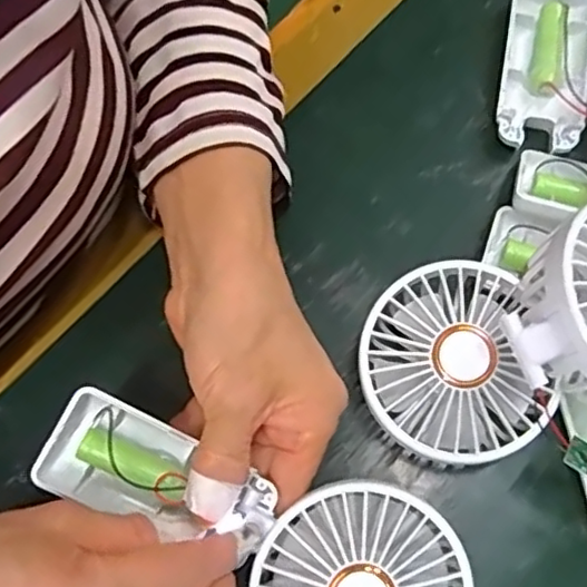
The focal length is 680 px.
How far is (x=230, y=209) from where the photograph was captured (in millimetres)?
273

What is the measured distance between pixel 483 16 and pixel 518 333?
21.5cm

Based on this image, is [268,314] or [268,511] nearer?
[268,314]

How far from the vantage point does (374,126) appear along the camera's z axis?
0.363m

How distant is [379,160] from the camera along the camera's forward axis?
357 millimetres

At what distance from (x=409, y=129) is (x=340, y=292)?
96mm

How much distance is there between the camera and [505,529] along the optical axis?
0.992 feet

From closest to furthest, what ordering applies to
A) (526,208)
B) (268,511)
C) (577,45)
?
(268,511), (526,208), (577,45)

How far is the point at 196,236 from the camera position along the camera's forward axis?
0.275 m

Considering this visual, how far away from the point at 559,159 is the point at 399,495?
189 millimetres

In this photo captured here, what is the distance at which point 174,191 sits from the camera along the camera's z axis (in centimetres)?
29.7

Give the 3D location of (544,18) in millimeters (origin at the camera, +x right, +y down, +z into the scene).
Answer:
(134, -146, 365)

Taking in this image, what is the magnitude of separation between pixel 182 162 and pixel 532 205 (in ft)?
0.533

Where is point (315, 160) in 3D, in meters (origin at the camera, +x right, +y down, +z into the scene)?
(0.012, -0.067, 0.356)

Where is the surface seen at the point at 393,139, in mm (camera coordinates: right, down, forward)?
(53, -80, 360)

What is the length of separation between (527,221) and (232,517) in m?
0.194

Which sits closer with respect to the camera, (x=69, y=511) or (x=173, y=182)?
(x=69, y=511)

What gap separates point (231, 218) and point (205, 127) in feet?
0.151

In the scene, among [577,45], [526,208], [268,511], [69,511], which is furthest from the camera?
[577,45]

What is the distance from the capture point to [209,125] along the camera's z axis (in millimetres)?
292

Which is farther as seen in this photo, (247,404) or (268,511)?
(268,511)

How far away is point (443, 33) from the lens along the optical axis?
15.01 inches

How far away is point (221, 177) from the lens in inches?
11.04
